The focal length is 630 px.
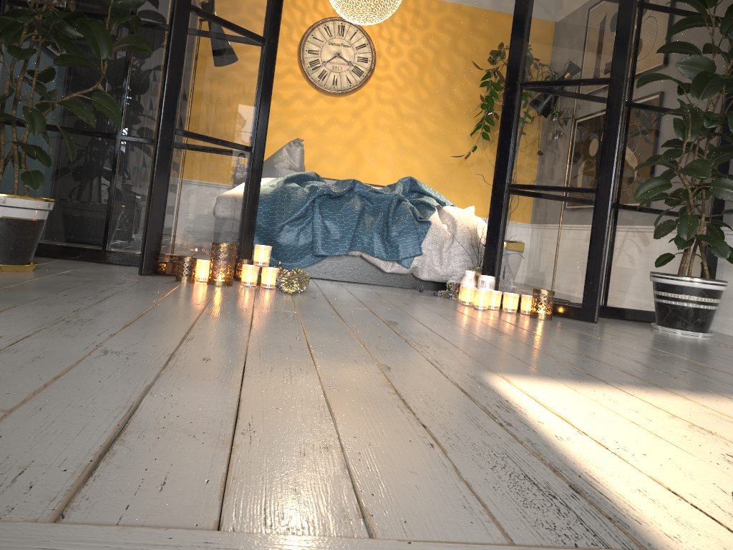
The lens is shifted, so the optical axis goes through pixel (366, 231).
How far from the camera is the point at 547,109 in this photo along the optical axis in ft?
11.0

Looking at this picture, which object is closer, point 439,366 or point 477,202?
point 439,366

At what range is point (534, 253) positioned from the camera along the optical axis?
10.9 feet

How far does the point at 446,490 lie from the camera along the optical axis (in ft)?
2.66

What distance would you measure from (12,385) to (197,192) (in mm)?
1986

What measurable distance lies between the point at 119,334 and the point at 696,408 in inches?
54.4

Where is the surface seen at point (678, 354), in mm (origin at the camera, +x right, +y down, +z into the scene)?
(1192, 467, 2416)

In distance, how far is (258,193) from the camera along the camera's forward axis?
3.27m

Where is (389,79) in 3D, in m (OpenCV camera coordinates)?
(0.22, -1.46, 6.06)

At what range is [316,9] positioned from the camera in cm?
594

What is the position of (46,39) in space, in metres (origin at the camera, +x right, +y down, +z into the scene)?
(-1.37, -0.83, 2.72)

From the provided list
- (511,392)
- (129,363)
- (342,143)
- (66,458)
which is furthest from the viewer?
(342,143)

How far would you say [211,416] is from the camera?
3.31 ft

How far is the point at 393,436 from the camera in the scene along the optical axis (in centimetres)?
100

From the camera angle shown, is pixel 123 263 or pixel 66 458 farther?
pixel 123 263

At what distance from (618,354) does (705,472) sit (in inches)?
49.6

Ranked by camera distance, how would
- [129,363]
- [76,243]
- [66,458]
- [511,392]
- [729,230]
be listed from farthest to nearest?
[729,230], [76,243], [511,392], [129,363], [66,458]

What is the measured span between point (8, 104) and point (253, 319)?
198cm

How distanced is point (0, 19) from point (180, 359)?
161cm

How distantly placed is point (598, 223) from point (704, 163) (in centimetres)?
54

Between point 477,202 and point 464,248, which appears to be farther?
point 477,202

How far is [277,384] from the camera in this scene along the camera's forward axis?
1.24 m

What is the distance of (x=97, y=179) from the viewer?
315 centimetres
